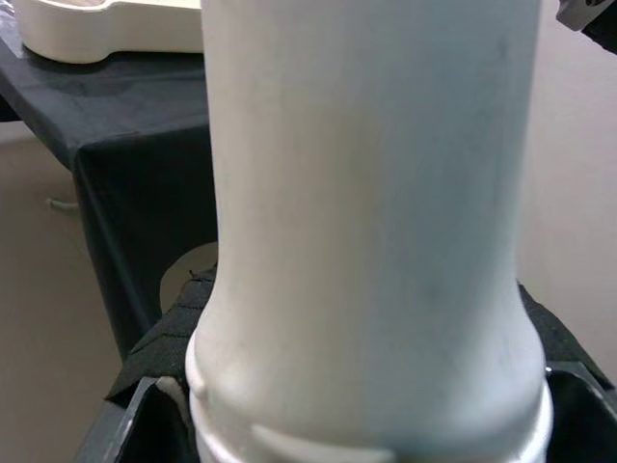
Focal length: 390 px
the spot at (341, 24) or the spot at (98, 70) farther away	spot at (98, 70)
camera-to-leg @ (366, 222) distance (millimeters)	53
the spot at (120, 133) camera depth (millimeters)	235
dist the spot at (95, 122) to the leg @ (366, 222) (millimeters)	237
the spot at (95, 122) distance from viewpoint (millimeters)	235
